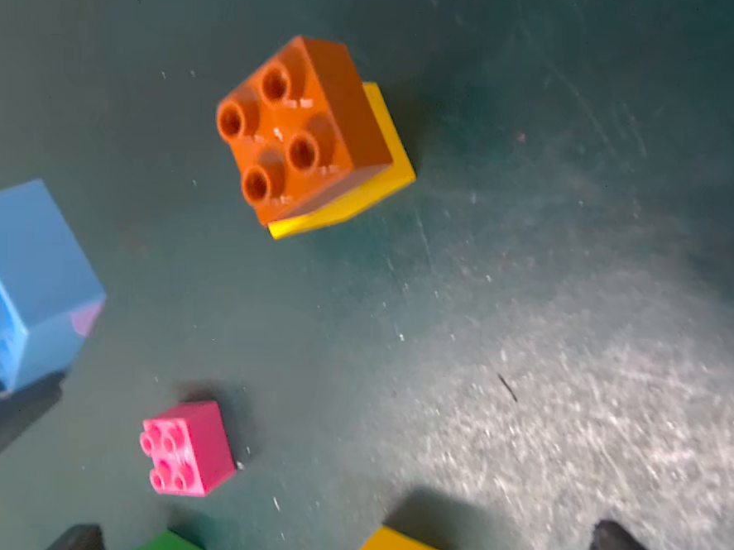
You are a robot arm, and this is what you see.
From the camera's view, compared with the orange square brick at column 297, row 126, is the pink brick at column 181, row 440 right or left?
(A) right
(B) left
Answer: B
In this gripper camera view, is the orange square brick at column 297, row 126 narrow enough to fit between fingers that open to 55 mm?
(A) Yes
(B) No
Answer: A
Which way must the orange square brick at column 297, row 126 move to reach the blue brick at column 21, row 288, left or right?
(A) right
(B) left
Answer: B
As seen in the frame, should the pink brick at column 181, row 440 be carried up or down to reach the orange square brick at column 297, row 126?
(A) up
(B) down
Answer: A
